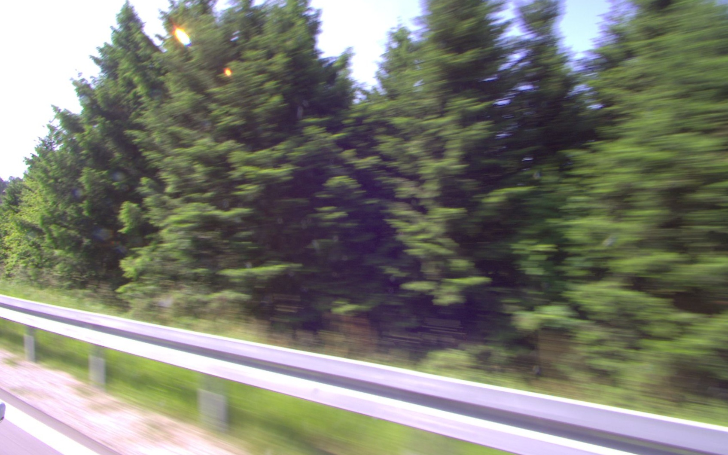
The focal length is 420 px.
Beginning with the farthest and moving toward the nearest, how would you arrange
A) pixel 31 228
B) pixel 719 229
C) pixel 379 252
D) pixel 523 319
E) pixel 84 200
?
pixel 31 228 > pixel 84 200 > pixel 379 252 > pixel 523 319 > pixel 719 229

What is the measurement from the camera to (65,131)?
18.3 meters

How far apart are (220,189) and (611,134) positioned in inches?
394

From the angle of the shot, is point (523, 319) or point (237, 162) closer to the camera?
point (523, 319)

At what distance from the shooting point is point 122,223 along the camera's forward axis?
17511mm

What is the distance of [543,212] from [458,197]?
2673mm

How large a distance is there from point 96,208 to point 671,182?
19795 millimetres

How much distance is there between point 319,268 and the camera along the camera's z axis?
11.0 meters

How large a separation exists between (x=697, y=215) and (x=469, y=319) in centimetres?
524

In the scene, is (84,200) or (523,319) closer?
(523,319)

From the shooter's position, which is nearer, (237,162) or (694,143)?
(694,143)

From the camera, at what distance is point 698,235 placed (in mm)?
6675

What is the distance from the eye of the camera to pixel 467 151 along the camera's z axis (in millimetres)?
9369

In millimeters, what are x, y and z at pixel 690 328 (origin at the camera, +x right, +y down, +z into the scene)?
(5226, 1551, 6534)

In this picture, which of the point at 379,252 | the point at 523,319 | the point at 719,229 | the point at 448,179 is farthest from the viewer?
the point at 379,252

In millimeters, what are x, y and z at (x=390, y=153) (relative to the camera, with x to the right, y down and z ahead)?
(654, -1751, 10443)

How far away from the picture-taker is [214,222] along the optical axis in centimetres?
1052

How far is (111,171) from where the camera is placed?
57.9ft

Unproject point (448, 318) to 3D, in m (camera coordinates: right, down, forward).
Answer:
(2.06, 2.14, 10.15)

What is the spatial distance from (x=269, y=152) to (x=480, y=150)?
6134mm

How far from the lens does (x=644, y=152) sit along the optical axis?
676 centimetres

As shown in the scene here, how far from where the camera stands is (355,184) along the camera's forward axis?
38.5 ft

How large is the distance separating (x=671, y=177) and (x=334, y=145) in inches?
311
